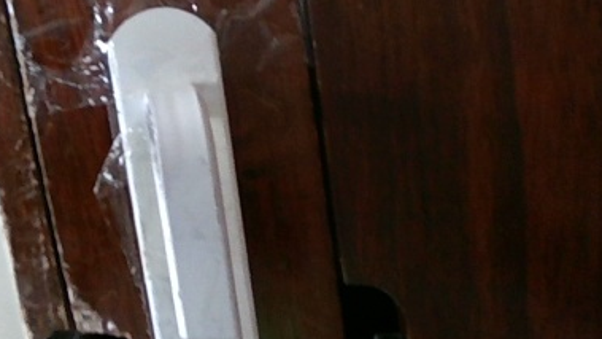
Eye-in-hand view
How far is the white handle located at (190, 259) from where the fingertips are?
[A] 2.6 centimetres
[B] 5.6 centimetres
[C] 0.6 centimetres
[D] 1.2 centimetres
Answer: A
